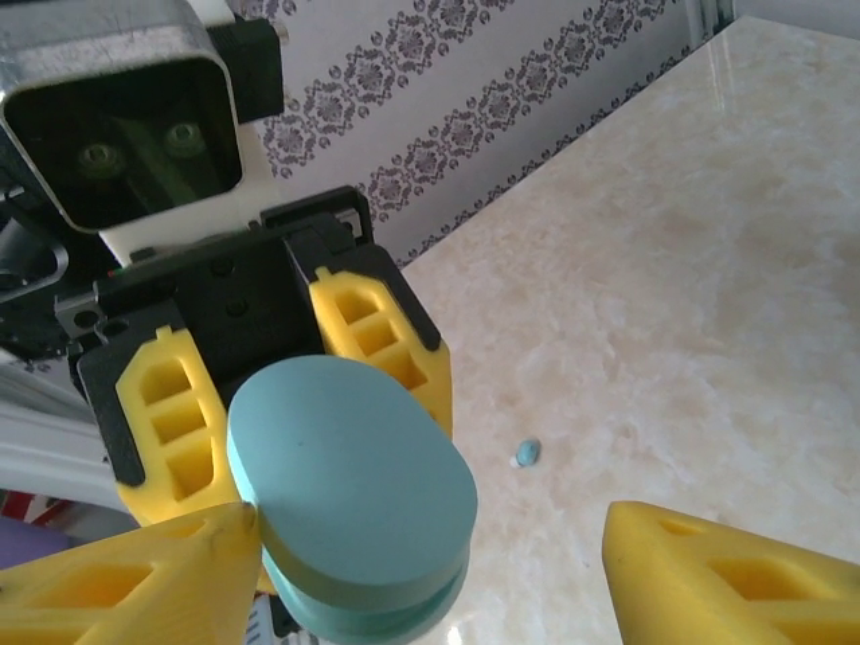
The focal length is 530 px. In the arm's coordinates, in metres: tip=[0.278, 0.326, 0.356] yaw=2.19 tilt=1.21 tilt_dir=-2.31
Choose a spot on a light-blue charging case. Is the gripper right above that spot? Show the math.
Light-blue charging case: pixel (363, 493)
Where the gripper would land: (433, 527)
Offset right in the picture ≈ -0.011 m
Offset up in the picture ≈ 0.005 m
Picture right, in the arm's axes = (cos(yaw), sin(yaw)) = (cos(2.19), sin(2.19)) = (-0.580, 0.814)
Picture up, in the arm's axes = (-sin(yaw), cos(yaw)) = (-0.814, -0.580)
Move = offset right · picture right + offset up · picture up = -0.011 · (-0.580, 0.814) + 0.005 · (-0.814, -0.580) = (0.002, -0.012) m
Goal = tip + move = (0.278, 0.326) + (0.002, -0.012) = (0.280, 0.314) m
Distance to move = √(0.002² + (-0.012)²) = 0.012 m
Lined up (within 0.02 m)? 0.012 < 0.02, so yes
